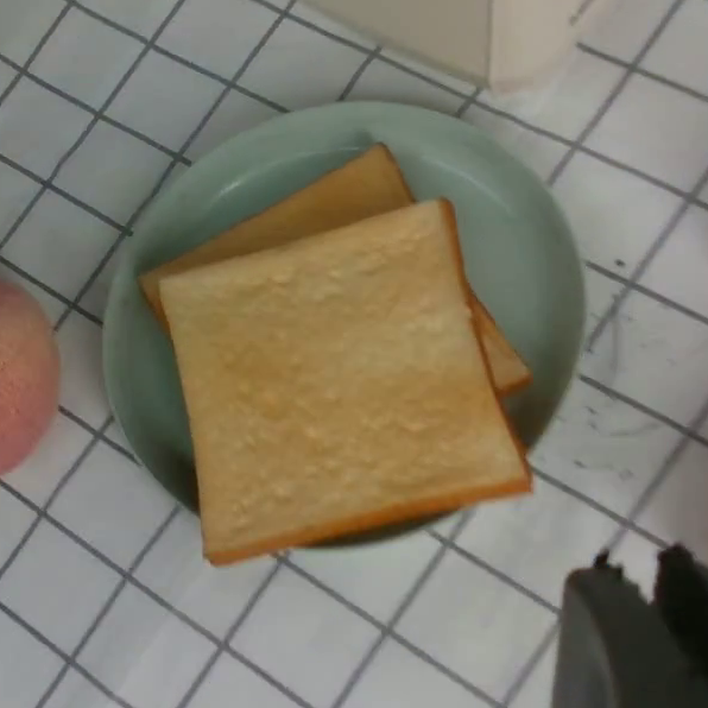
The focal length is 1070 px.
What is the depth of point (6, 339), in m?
0.41
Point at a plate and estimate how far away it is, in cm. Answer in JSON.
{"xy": [278, 156], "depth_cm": 45.1}
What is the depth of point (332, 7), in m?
0.43
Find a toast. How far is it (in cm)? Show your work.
Pixel: (352, 435)
Edges: (190, 420), (480, 345)
Size in the image = √((480 - 190)² + (420 - 345)²) = 300 px
True size ≈ 10.8 cm
Depth = focal length × true size / size in the image = 1070 × 10.8 / 300 = 38.5 cm
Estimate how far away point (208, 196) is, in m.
0.46
